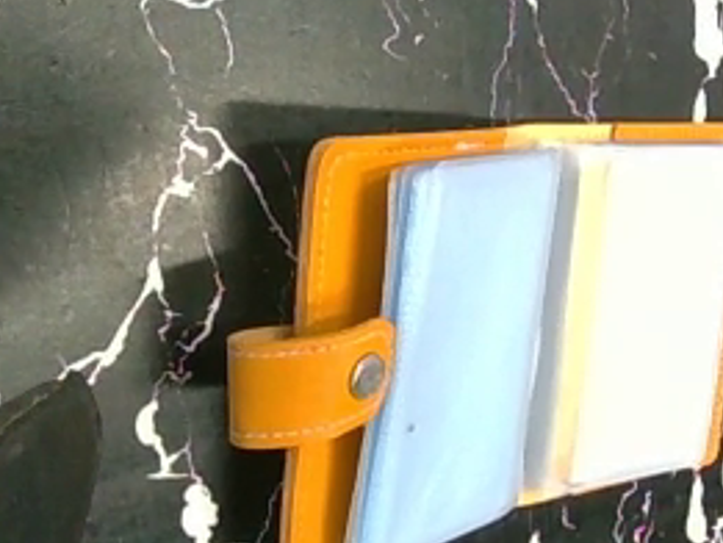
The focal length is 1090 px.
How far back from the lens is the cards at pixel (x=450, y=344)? 236 millimeters
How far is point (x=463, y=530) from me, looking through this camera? 262 millimeters
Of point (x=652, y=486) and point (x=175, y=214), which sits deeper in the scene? Point (x=652, y=486)
